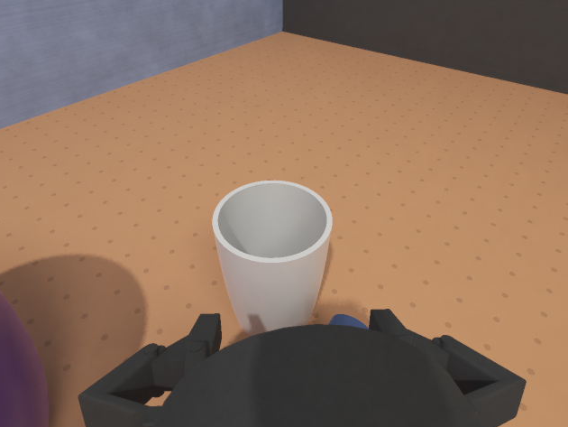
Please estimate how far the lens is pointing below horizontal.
42 degrees

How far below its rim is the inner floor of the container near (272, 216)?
0.10 m

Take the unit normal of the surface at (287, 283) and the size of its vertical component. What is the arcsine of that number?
1 degree

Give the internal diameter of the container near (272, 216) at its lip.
0.07 m

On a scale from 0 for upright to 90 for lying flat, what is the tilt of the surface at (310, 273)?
1 degree

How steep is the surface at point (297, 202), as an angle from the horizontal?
90 degrees

